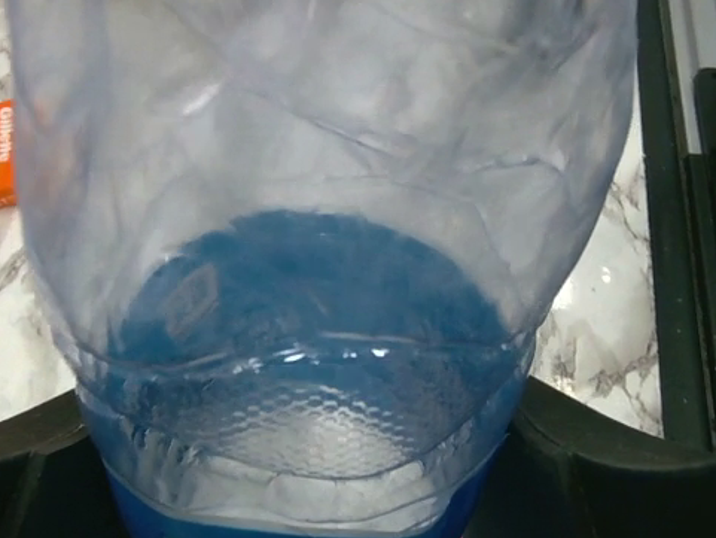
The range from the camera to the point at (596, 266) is 43.1 centimetres.
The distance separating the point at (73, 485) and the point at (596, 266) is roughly 41.5 centimetres.
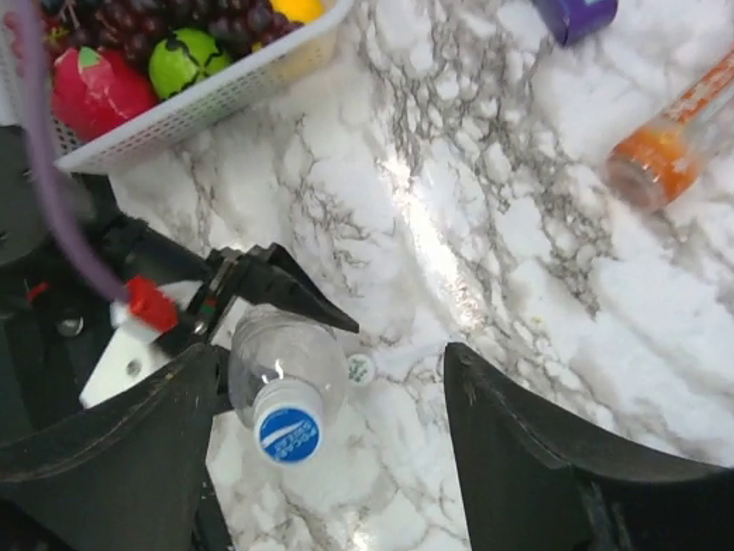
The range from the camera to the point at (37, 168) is 20.6 centimetres.
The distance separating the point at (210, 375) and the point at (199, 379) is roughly 1.2 centimetres.
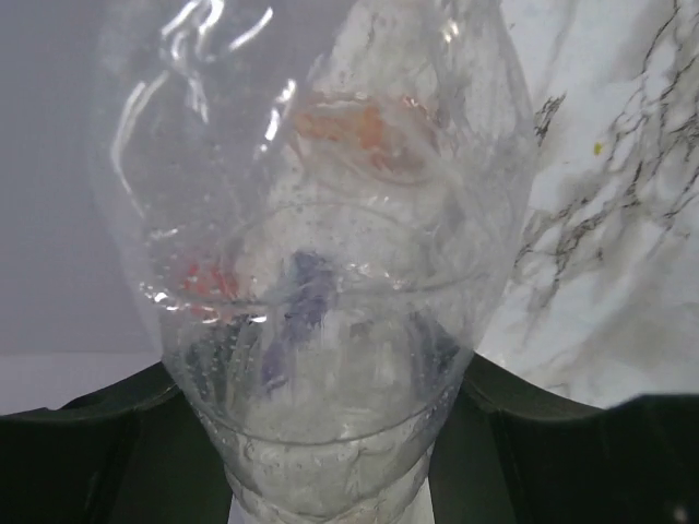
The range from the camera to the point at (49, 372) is 58.7 centimetres.
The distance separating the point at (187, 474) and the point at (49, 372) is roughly 64.3 centimetres.
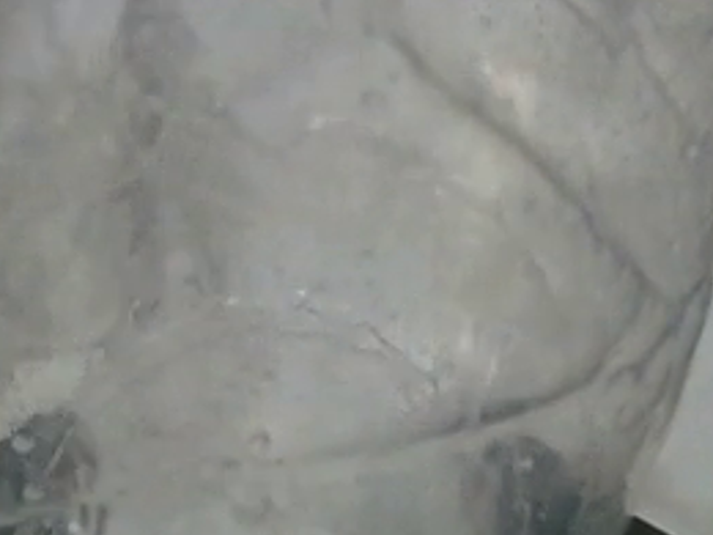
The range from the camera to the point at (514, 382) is 29.4 centimetres.
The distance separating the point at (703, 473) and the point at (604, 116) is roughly 10.5 centimetres.
